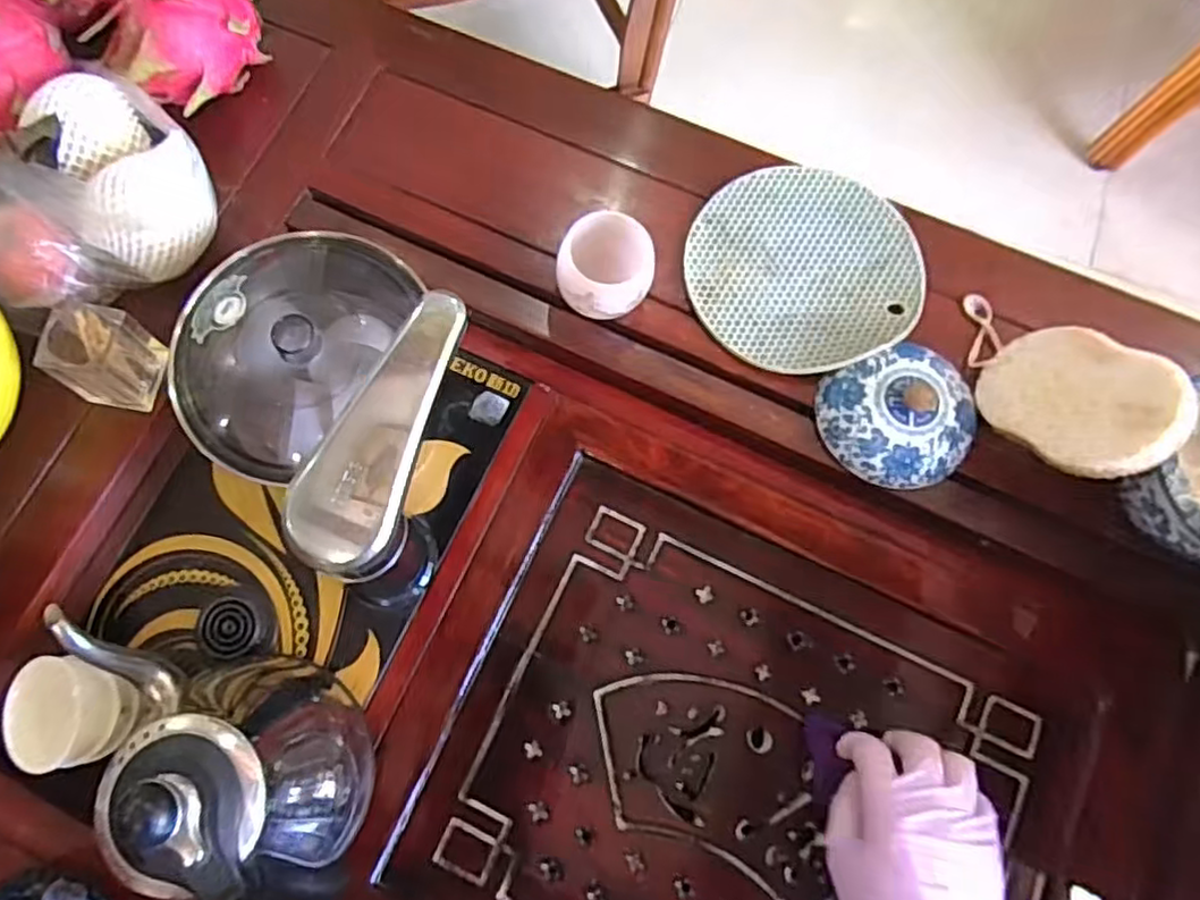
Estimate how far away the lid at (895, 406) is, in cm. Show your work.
Edges: (813, 415), (977, 415)
True size ≈ 10.6 cm
Size in pixels = 977 - 813 = 164 px
Focal length ≈ 750 px
Depth = focal length · true size / size in pixels = 750 · 10.6 / 164 = 48.5 cm
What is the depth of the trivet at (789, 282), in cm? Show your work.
Edges: (682, 272), (926, 272)
True size ≈ 17.3 cm
Size in pixels = 926 - 682 = 244 px
Depth = focal length · true size / size in pixels = 750 · 17.3 / 244 = 53.2 cm
